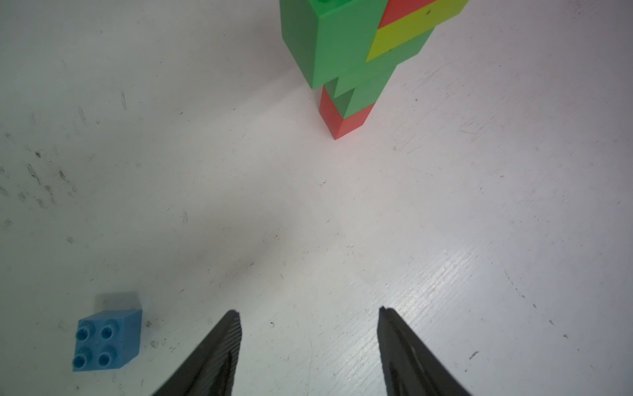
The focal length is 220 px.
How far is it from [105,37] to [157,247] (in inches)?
7.73

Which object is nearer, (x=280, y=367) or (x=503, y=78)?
(x=280, y=367)

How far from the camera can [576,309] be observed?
0.652 ft

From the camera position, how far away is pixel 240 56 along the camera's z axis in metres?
0.217

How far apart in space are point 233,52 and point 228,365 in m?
0.238

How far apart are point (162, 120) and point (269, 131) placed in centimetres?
9.7

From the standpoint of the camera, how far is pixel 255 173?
0.200 m

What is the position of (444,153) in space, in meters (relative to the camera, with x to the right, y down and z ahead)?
(0.127, -0.038, 0.215)

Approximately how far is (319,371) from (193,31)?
0.311 m

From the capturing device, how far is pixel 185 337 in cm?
17.6

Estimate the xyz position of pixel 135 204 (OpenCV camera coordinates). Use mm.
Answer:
(-152, 7, 189)

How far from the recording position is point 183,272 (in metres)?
0.183

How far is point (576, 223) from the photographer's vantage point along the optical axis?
21.2cm

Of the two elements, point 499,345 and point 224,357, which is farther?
point 499,345

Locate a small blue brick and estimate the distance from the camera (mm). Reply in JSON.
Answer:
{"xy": [105, 340], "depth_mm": 152}

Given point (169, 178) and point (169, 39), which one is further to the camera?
point (169, 39)

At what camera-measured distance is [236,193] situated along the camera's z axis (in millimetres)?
196

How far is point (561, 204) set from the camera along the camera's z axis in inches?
8.42
